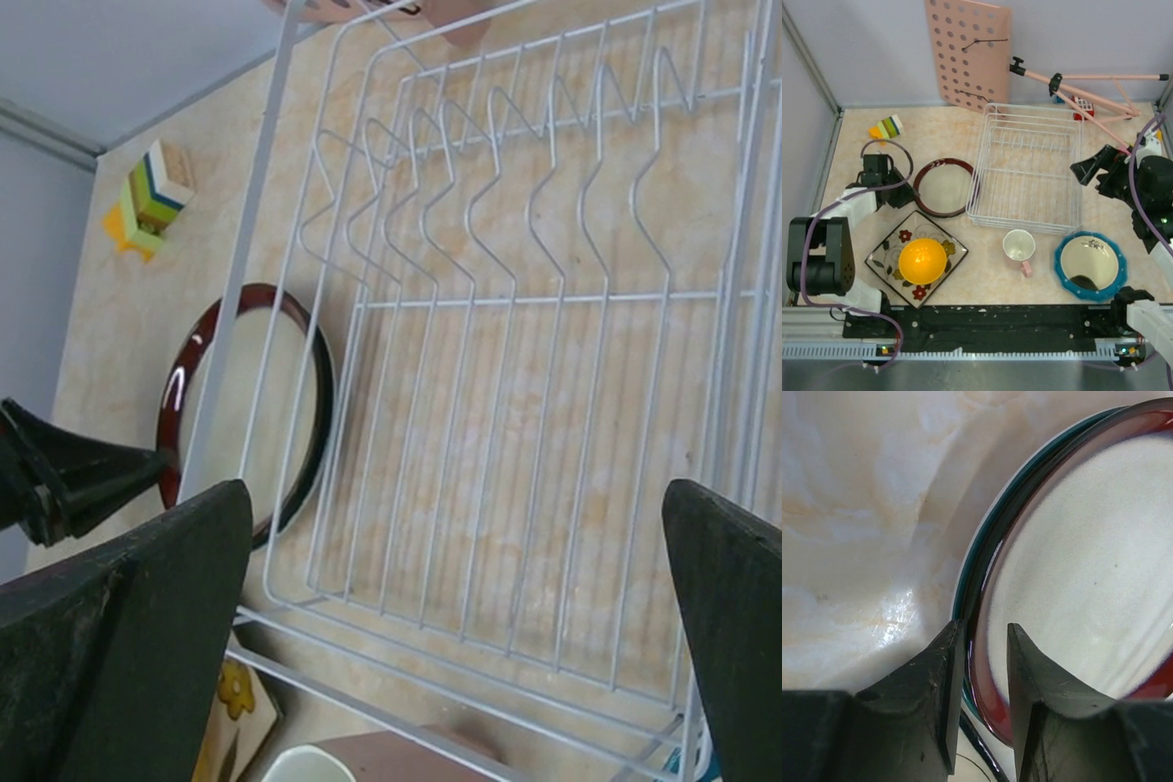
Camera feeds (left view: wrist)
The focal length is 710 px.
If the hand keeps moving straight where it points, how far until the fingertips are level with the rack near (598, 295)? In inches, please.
roughly 8.8 in
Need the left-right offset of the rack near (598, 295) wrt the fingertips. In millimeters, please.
75 mm right
